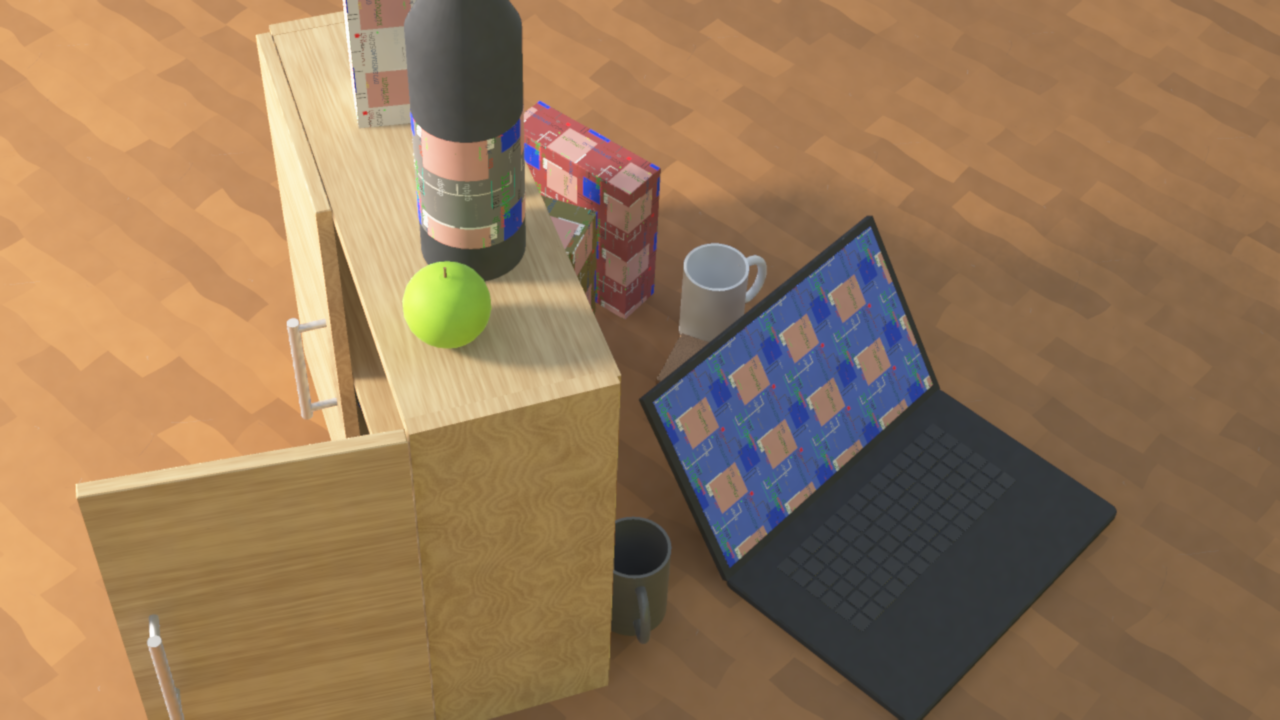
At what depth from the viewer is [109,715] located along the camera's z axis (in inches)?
70.19

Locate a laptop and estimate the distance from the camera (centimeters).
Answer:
[863,483], 198.0 centimeters

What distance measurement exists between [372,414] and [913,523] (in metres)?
0.584

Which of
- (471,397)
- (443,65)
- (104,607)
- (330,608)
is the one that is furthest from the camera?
(104,607)

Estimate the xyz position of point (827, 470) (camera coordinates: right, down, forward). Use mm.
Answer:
(197, 116, 1970)

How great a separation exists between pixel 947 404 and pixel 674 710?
487 millimetres

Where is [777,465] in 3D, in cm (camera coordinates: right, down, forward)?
(14.1, 10.8, 192.5)

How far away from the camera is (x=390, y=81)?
5.347 ft

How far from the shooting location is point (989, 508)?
196.4 centimetres

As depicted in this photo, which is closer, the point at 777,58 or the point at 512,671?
the point at 512,671

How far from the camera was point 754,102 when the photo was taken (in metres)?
2.389

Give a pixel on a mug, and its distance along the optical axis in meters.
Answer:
(639, 592), 1.790 meters

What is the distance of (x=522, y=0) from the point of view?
2.508m

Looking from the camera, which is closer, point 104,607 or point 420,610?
point 420,610

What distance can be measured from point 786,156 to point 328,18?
2.427ft

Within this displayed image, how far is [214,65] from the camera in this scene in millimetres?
2401

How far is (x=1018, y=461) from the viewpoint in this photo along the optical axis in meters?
2.006

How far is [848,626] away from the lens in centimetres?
186.2

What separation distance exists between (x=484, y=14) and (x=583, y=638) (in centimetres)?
63.9
